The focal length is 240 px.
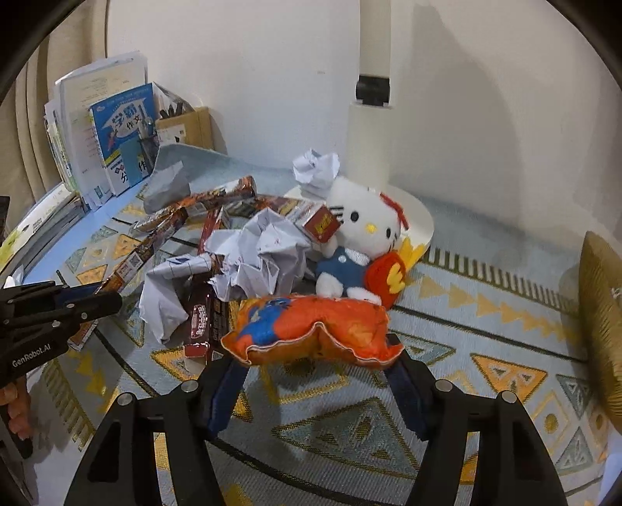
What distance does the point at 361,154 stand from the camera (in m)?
0.200

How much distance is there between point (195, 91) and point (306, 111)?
0.219m

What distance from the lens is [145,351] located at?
128 mm

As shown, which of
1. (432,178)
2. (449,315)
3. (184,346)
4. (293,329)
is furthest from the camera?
(432,178)

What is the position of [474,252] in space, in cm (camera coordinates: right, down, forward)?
(15.8, -2.2, 19.9)

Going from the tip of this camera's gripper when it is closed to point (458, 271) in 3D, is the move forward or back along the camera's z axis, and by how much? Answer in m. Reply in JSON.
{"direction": "forward", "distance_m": 0.051}

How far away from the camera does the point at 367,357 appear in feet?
0.252

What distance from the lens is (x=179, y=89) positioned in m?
0.287

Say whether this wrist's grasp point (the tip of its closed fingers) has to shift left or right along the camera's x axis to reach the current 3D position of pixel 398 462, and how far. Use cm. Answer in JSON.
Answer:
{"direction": "right", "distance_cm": 4.1}

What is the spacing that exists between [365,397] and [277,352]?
6.5 cm

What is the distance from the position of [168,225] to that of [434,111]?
0.983 feet

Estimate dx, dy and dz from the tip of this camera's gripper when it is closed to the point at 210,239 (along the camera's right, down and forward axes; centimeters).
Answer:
(-6.7, -5.9, 1.2)

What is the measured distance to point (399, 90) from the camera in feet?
0.650

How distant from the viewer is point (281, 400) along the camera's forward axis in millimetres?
115

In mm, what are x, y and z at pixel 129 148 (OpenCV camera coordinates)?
(-355, -242, 311)

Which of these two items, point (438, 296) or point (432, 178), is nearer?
point (438, 296)

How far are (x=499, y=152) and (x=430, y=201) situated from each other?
0.376 ft

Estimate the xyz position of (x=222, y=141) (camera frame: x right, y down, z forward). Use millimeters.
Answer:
(-156, -225, 341)

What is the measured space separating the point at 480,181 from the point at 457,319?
0.192m

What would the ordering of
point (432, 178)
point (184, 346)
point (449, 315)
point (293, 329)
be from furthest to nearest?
point (432, 178) → point (449, 315) → point (184, 346) → point (293, 329)

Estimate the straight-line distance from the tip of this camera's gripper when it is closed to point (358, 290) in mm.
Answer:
37

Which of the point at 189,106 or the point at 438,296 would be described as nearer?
the point at 438,296

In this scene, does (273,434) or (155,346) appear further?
(155,346)

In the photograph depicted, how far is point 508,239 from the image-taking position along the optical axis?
0.217 m

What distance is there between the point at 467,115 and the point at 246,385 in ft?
1.055

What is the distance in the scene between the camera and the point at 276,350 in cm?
8.1

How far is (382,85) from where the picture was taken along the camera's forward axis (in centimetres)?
15.5
